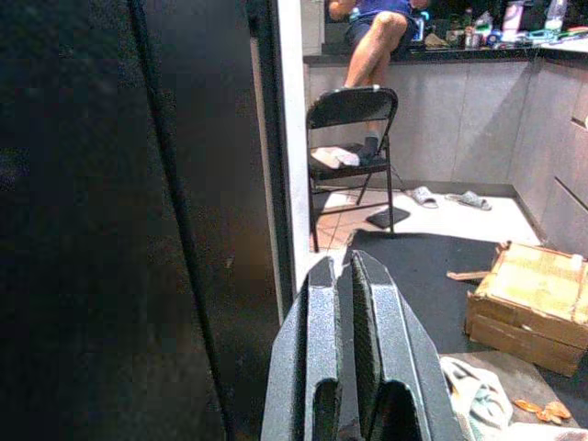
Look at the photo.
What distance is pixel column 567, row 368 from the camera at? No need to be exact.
About 107 cm from the camera.

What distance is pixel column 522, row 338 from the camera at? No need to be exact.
About 111 cm from the camera.

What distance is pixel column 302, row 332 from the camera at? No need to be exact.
About 8 cm from the camera.

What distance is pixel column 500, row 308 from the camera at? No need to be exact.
About 112 cm from the camera.

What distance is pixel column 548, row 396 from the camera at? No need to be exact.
About 105 cm from the camera.

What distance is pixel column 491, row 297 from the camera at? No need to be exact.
About 113 cm from the camera.

